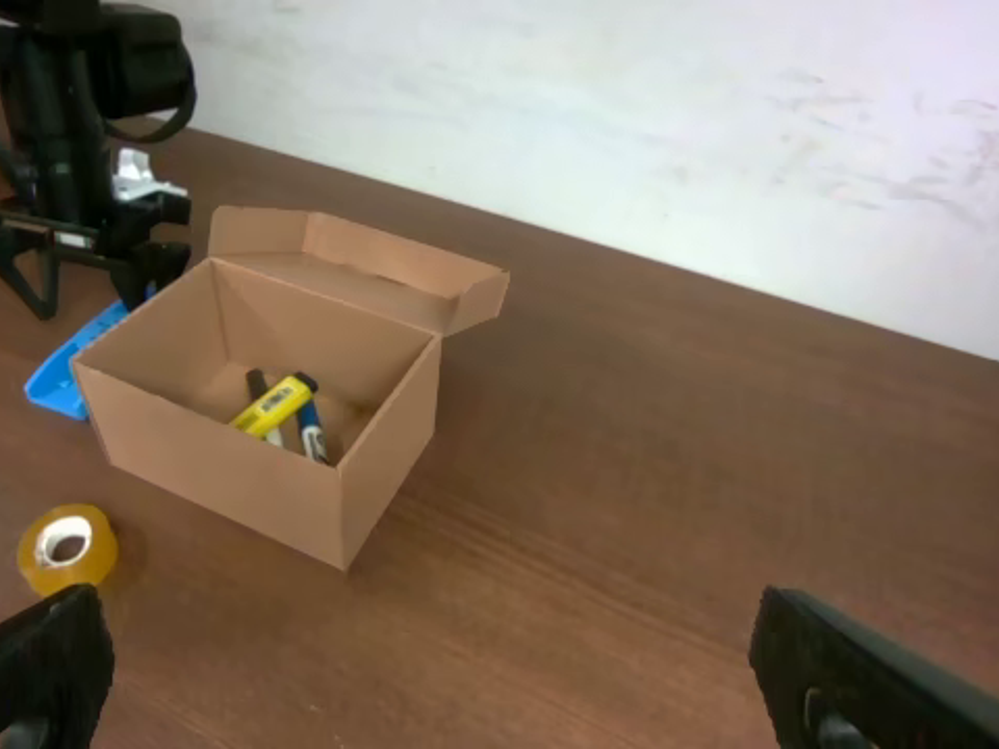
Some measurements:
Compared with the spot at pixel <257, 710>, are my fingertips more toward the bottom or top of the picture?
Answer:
top
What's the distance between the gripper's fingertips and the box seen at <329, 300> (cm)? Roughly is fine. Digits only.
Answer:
40
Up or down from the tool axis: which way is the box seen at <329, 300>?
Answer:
down
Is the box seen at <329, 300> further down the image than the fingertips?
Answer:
no
